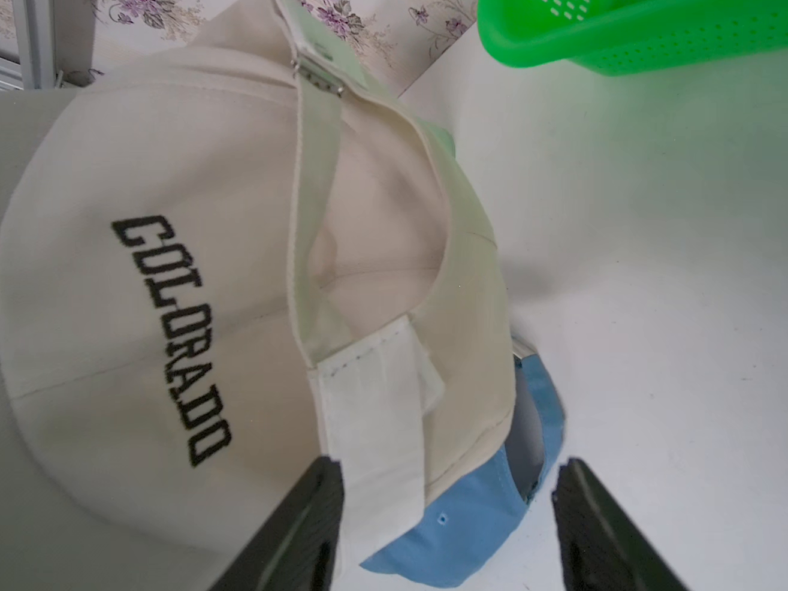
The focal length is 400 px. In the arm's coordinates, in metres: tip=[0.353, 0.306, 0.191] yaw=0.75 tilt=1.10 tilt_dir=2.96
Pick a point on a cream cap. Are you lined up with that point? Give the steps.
Cream cap: pixel (141, 172)
Going straight down, the gripper lands at: (715, 437)
Gap right in the image ≈ -0.073 m
Gap up in the image ≈ 0.082 m
Image right, in the arm's axes = (cos(yaw), sin(yaw)) = (cos(0.75), sin(0.75)) = (0.732, 0.682)
Image up, in the arm's axes = (-sin(yaw), cos(yaw)) = (-0.682, 0.732)
Move = gap right × image right + gap up × image up = -0.073 × (0.732, 0.682) + 0.082 × (-0.682, 0.732) = (-0.109, 0.010) m
New position = tip + move = (0.353, 0.306) + (-0.109, 0.010) = (0.244, 0.316) m
Length of the move = √((-0.109)² + 0.010²) = 0.109 m
Lined up (within 0.02 m)? 0.109 ≥ 0.02, so no
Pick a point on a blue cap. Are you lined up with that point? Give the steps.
Blue cap: pixel (452, 540)
Going straight down, the gripper lands at: (715, 437)
Gap right in the image ≈ -0.127 m
Gap up in the image ≈ -0.058 m
Image right, in the arm's axes = (cos(yaw), sin(yaw)) = (cos(0.75), sin(0.75)) = (0.732, 0.682)
Image up, in the arm's axes = (-sin(yaw), cos(yaw)) = (-0.682, 0.732)
Move = gap right × image right + gap up × image up = -0.127 × (0.732, 0.682) + (-0.058) × (-0.682, 0.732) = (-0.053, -0.129) m
New position = tip + move = (0.353, 0.306) + (-0.053, -0.129) = (0.300, 0.177) m
Length of the move = √((-0.053)² + (-0.129)²) = 0.139 m
Lined up (within 0.02 m)? 0.139 ≥ 0.02, so no
